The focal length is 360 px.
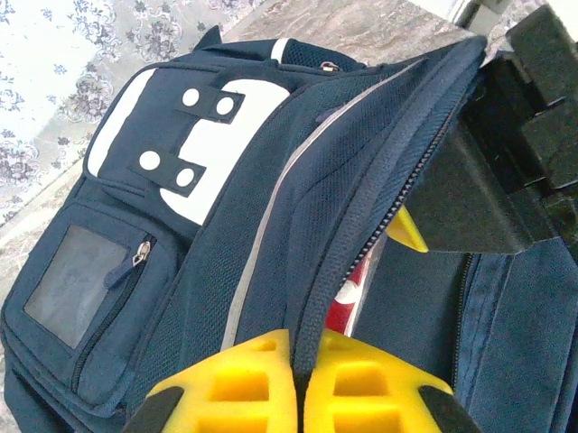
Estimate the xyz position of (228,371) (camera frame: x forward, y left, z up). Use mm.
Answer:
(70, 13, -31)

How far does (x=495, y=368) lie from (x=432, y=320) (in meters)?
0.040

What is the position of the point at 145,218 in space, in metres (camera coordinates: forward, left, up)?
(0.260, 0.109, -0.001)

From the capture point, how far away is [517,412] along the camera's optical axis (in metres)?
0.185

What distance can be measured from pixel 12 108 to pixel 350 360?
1.506 ft

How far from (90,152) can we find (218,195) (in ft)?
0.563

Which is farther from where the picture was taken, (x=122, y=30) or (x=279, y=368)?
(x=122, y=30)

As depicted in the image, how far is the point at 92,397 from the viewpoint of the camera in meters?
0.223

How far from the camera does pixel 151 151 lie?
10.70 inches

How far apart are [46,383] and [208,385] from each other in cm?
25.6

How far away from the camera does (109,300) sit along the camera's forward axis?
24.5 centimetres

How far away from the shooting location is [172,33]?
1.482ft

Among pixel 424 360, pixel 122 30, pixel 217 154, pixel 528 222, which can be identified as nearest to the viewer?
pixel 528 222

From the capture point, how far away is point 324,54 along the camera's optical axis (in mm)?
300

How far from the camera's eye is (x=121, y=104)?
0.318 m

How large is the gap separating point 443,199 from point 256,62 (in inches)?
8.23

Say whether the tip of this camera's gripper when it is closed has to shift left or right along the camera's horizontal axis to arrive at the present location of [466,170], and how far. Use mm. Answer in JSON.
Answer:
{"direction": "right", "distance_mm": 57}

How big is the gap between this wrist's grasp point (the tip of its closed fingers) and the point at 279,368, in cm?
2.5

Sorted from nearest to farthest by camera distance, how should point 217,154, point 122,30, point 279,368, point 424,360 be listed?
1. point 279,368
2. point 424,360
3. point 217,154
4. point 122,30

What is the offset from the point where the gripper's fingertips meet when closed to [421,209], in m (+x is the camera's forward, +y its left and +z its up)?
(0.046, -0.049, 0.038)

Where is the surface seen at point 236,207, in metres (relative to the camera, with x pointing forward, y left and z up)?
(0.207, 0.033, 0.006)

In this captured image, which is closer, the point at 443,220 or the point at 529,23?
the point at 529,23

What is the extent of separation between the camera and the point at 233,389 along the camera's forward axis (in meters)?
0.071

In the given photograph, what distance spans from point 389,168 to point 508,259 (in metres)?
0.177

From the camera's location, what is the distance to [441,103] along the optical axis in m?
0.079

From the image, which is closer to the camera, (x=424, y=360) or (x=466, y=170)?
(x=466, y=170)

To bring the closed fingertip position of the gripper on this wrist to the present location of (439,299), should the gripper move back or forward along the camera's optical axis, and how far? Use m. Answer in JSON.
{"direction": "forward", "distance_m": 0.120}
